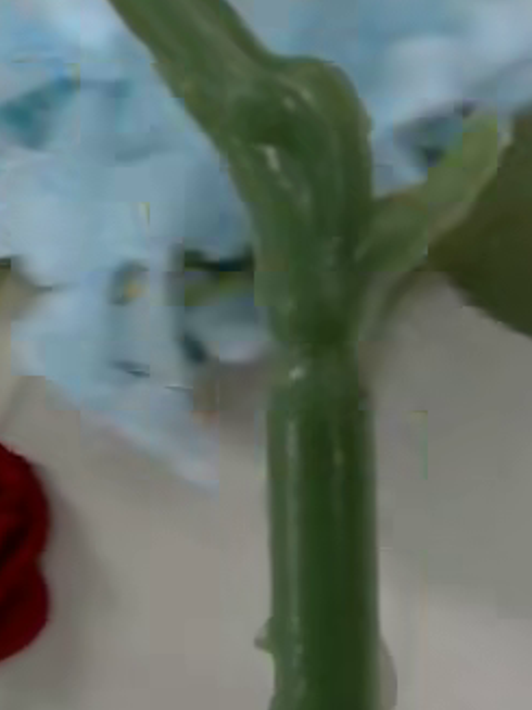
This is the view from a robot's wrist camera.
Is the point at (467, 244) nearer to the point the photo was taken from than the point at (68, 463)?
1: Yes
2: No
1
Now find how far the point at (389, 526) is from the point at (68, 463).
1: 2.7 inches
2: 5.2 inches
2
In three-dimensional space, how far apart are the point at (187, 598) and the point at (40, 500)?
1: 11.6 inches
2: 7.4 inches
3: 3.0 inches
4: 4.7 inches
3
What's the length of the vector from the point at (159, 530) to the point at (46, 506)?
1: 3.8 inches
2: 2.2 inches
2
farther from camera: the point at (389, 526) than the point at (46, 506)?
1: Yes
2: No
2
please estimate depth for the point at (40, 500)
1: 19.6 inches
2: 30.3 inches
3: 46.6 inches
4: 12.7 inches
4
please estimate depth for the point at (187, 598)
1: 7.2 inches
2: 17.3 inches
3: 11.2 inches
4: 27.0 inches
3
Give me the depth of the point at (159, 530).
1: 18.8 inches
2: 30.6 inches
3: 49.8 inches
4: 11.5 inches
4
